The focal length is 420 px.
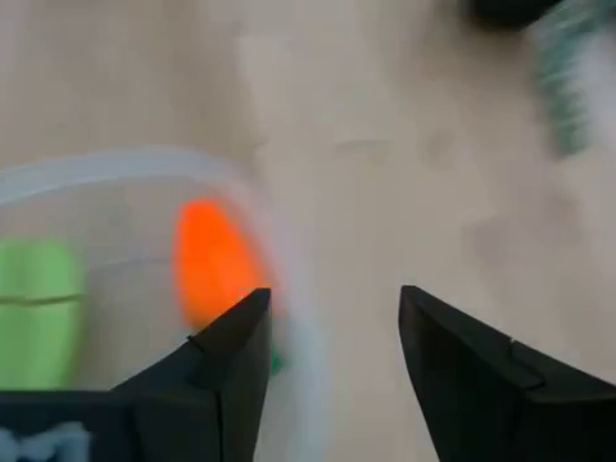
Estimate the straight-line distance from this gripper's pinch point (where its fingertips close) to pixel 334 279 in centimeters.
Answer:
10.9

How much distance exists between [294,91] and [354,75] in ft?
0.144

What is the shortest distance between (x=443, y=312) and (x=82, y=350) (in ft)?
0.567

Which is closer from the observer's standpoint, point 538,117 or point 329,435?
point 329,435

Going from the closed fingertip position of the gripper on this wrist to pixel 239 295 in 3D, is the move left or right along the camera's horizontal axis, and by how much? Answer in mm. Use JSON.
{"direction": "left", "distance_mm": 36}

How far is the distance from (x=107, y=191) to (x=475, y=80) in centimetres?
24.7

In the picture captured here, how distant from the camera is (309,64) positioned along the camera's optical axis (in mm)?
277

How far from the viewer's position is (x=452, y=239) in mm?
235

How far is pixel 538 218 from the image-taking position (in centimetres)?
24.7

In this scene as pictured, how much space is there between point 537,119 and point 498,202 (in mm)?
74

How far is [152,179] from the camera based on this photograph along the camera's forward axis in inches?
9.04

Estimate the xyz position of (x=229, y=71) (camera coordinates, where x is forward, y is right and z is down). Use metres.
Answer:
(0.267, -0.052, -0.104)

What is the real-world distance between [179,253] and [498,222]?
17.9 cm

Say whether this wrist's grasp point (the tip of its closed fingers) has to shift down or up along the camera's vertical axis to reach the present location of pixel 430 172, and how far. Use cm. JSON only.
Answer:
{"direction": "up", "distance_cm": 5.4}

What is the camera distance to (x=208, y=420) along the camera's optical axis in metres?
0.053

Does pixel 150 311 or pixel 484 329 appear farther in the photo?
pixel 150 311

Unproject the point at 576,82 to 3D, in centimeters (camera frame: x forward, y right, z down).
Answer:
(29.5, 18.8, -10.4)

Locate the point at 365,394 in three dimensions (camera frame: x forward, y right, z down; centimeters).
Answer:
(19.7, 2.7, 7.8)

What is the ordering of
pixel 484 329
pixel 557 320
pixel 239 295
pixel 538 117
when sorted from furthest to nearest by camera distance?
pixel 538 117 > pixel 557 320 > pixel 239 295 > pixel 484 329

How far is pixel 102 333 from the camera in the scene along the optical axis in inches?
7.61

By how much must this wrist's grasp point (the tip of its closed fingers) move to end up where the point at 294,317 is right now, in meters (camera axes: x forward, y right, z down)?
(0.098, -0.014, 0.024)

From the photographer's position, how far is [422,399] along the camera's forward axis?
0.090 m

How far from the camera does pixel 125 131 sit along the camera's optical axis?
0.789 ft

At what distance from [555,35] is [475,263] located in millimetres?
176

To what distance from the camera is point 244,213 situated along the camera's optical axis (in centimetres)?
22.8

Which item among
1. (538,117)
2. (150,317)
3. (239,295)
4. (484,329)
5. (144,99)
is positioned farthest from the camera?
(538,117)

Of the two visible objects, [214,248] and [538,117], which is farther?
[538,117]
